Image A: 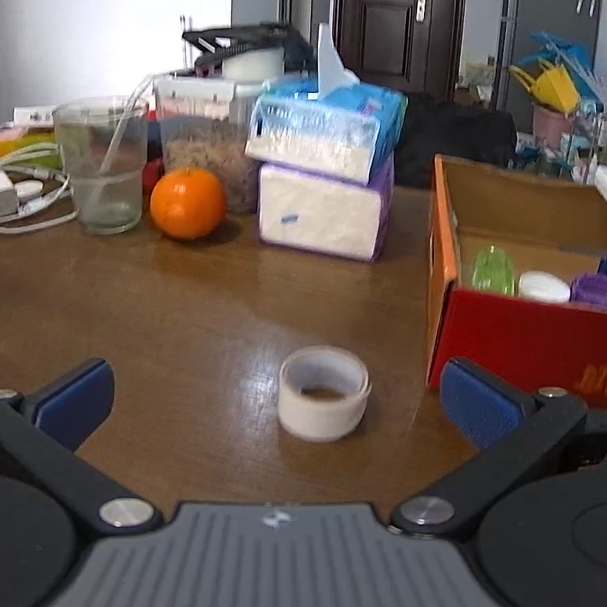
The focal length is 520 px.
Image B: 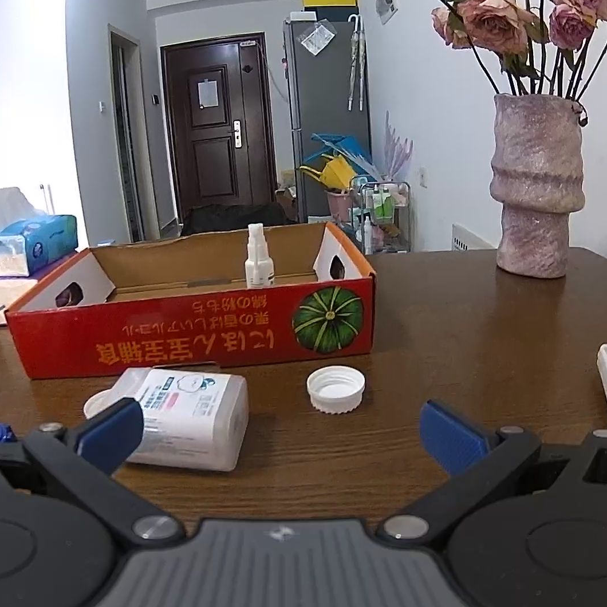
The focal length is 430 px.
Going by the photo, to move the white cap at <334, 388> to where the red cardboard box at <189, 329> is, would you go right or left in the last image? left
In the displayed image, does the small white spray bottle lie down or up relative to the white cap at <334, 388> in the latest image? up
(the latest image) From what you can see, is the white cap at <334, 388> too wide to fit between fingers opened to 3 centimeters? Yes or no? yes
